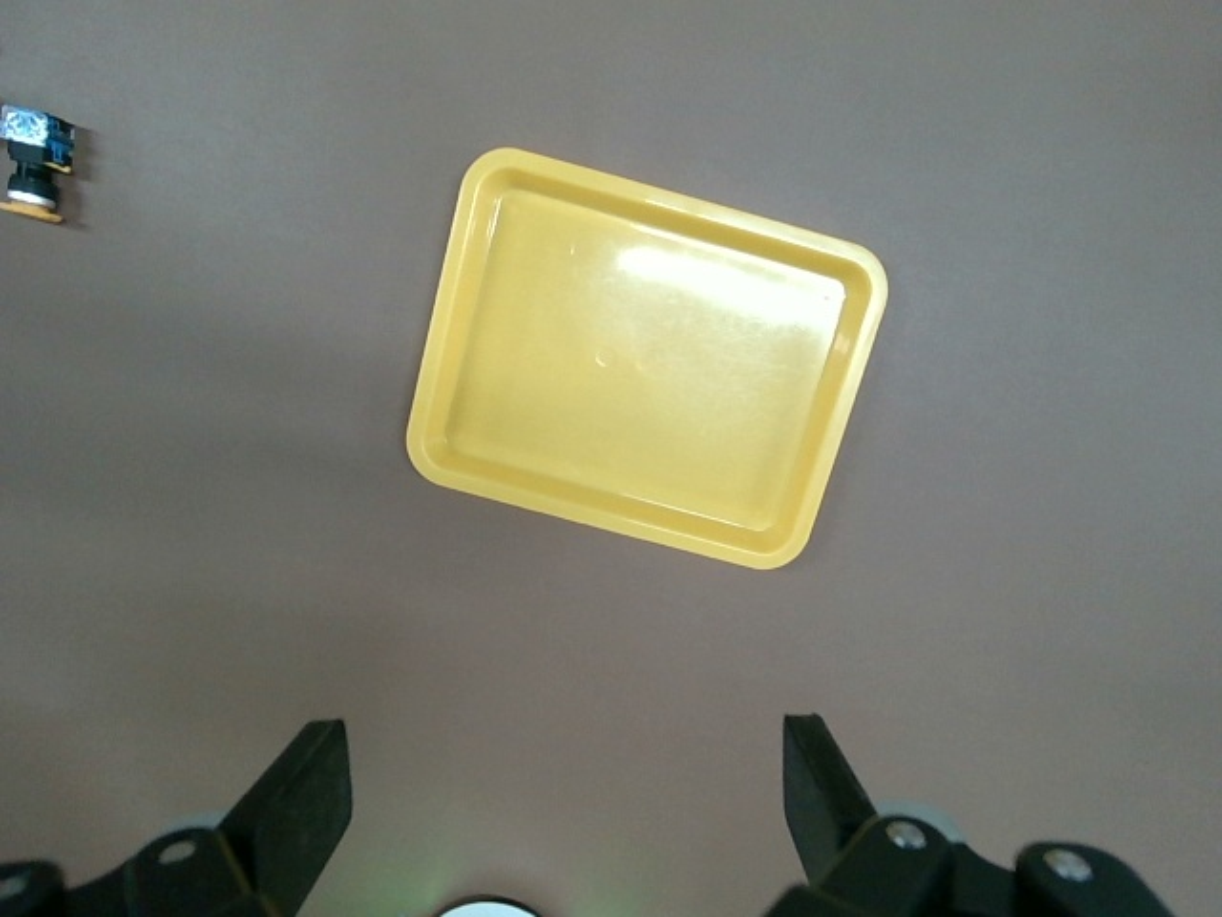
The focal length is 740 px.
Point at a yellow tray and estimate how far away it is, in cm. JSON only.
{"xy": [646, 354], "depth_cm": 59.8}
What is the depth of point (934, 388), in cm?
59.6
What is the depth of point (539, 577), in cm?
63.6
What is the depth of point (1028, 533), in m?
0.616
